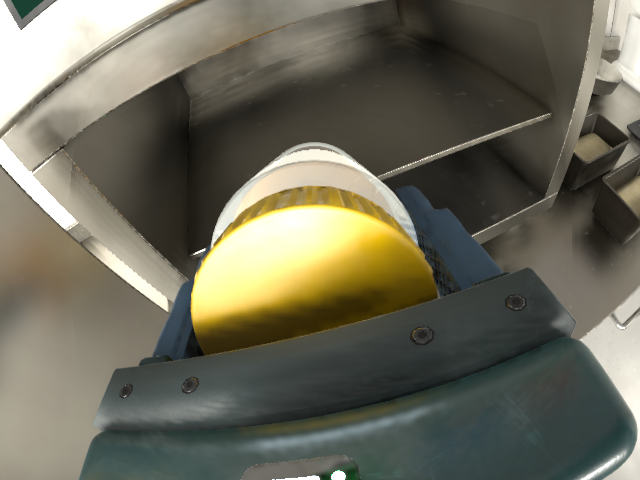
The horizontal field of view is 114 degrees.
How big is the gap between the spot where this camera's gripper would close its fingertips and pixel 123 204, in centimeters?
15.7

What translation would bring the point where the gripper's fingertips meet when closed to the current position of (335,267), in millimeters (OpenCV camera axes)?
(8, 10, -73)

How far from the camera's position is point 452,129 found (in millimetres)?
316

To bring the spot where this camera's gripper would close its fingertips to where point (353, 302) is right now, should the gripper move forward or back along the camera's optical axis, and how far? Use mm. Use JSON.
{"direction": "back", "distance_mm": 70}

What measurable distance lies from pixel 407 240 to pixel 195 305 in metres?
0.059

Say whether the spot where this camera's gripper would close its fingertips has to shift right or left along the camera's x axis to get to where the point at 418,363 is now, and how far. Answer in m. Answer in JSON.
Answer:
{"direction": "right", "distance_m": 0.021}

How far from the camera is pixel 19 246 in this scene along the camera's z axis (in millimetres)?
115

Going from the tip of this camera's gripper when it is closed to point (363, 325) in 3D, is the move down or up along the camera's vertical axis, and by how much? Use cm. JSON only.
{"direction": "down", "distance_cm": 2.1}

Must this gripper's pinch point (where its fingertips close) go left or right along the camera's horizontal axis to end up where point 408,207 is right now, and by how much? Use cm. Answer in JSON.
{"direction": "right", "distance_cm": 4.0}

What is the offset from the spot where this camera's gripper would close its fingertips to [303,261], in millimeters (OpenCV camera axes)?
(0, 9, -74)

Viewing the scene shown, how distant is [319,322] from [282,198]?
3.6 cm

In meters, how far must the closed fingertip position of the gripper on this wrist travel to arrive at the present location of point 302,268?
0.074

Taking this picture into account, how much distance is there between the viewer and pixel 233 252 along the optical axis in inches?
3.05

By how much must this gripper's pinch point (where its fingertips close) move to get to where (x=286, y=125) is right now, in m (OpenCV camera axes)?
(-0.039, -0.143, 0.238)

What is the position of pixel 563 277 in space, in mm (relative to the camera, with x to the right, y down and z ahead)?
(367, 56, 384)

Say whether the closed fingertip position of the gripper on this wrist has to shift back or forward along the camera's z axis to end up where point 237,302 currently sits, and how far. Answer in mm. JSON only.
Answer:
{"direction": "back", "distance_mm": 70}

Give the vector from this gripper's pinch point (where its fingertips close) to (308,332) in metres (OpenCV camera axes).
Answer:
(0.001, 0.029, -0.067)

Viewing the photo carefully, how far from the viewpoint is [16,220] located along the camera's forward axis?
0.113 meters

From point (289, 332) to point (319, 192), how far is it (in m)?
0.040

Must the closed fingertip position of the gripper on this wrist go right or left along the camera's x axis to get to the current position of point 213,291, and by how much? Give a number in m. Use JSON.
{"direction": "left", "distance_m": 0.024}
